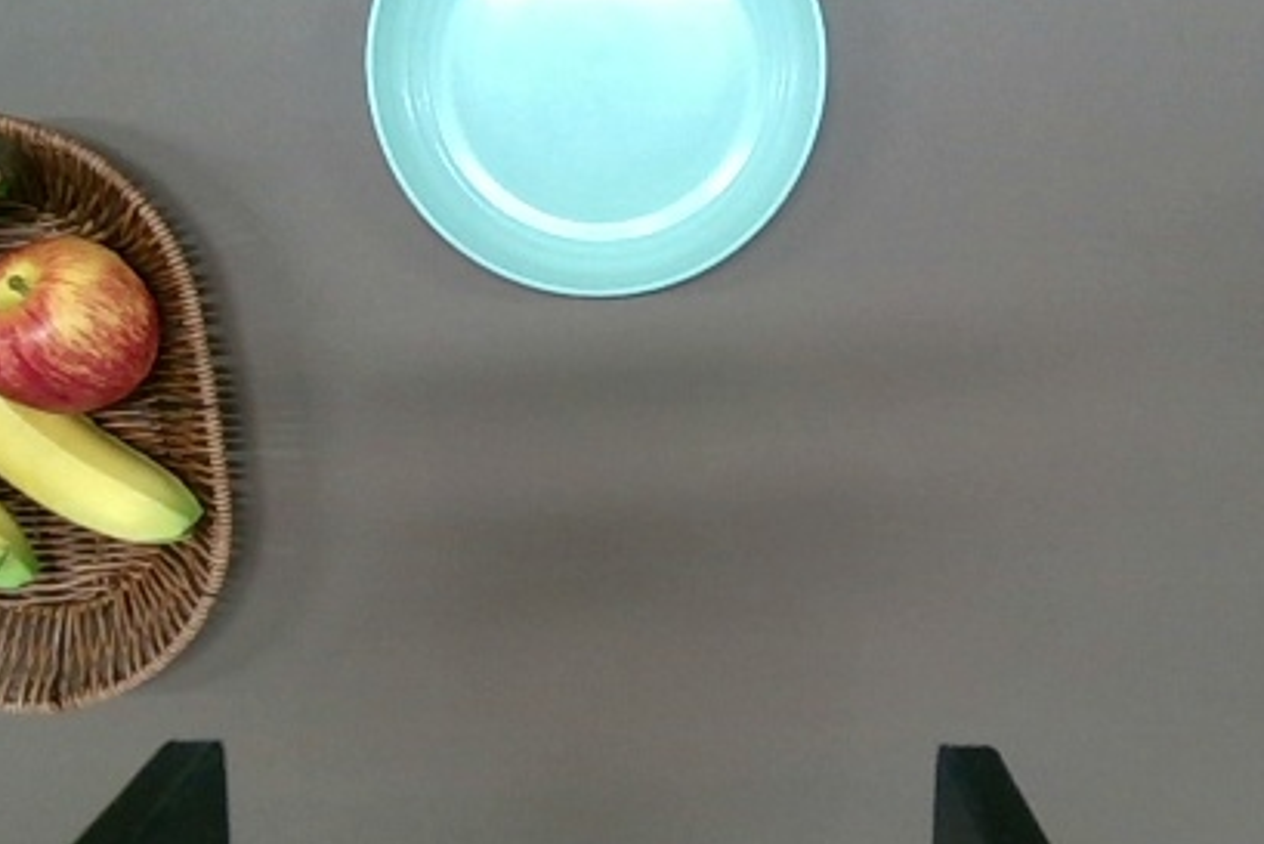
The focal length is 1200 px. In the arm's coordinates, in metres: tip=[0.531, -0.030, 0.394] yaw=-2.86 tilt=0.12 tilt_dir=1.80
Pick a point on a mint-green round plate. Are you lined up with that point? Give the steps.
Mint-green round plate: at (601, 60)
Where the gripper would land: (642, 279)
Offset right in the image ≈ -0.016 m
Offset up in the image ≈ 0.096 m
Image right, in the arm's axes = (cos(yaw), sin(yaw)) = (cos(-2.86), sin(-2.86)) = (-0.961, -0.278)
Image up, in the arm's axes = (-sin(yaw), cos(yaw)) = (0.278, -0.961)
Move = offset right × image right + offset up × image up = -0.016 × (-0.961, -0.278) + 0.096 × (0.278, -0.961) = (0.042, -0.088) m
Target = tip + move = (0.531, -0.030) + (0.042, -0.088) = (0.573, -0.118) m
Distance to move = √(0.042² + (-0.088)²) = 0.098 m
Lined up (within 0.02 m)? 0.098 ≥ 0.02, so no
